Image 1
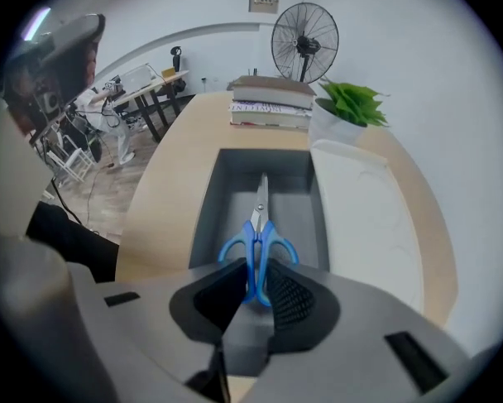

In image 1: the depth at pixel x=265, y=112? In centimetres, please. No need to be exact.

It's about 26 centimetres away.

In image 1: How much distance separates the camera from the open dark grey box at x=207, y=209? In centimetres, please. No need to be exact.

14 centimetres, roughly.

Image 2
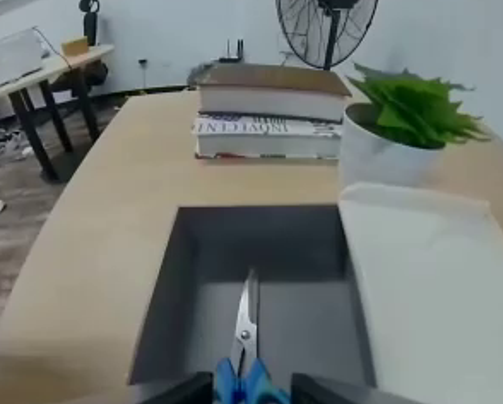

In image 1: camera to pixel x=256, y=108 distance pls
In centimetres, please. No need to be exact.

Maybe 26 centimetres.

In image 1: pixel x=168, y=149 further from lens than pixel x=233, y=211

Yes

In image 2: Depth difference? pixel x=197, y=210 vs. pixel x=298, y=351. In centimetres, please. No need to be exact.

About 4 centimetres further away.

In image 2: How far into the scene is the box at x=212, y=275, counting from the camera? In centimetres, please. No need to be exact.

Approximately 21 centimetres.

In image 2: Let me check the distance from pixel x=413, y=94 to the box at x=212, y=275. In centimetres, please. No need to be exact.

It's about 23 centimetres.

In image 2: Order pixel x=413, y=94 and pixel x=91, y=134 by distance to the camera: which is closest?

Pixel x=413, y=94, it seems.

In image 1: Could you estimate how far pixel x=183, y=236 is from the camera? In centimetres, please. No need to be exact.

Pixel x=183, y=236 sits about 16 centimetres away.

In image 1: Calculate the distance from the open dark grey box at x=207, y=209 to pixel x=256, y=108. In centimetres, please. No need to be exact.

Around 28 centimetres.

